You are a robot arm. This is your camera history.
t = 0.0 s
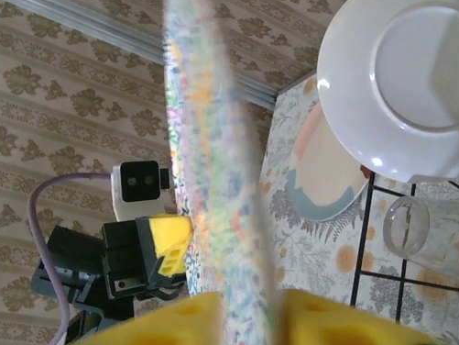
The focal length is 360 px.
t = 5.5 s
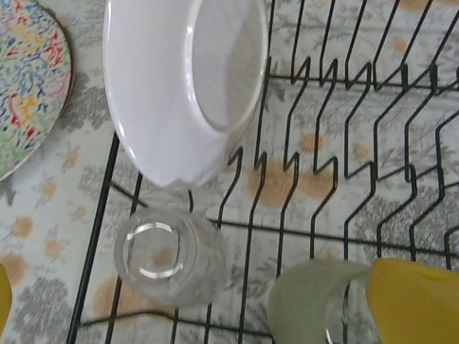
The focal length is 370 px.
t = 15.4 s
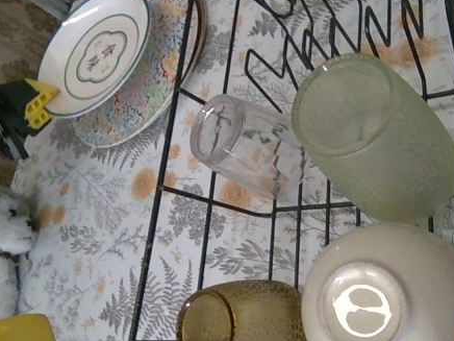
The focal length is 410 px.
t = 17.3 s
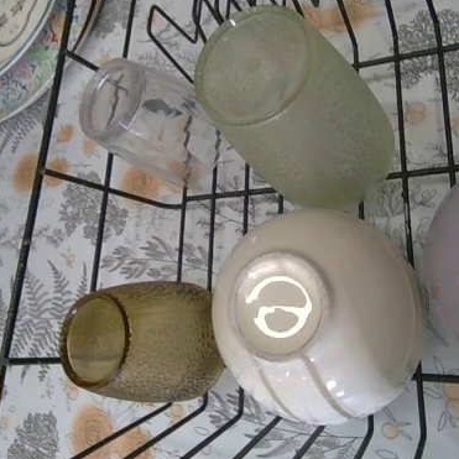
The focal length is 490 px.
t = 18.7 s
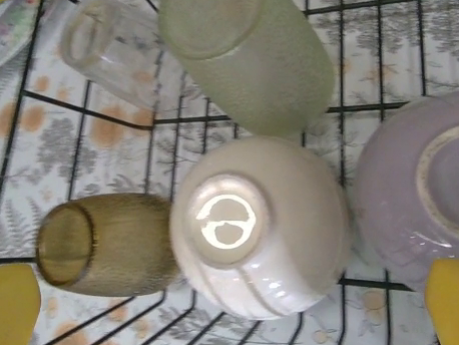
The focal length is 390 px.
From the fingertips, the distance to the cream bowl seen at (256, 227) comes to 107 mm.
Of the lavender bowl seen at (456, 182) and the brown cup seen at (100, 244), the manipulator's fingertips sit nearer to the lavender bowl.
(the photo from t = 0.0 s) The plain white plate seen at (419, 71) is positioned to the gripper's right.
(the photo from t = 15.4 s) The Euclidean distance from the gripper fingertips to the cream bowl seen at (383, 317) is 142 mm.
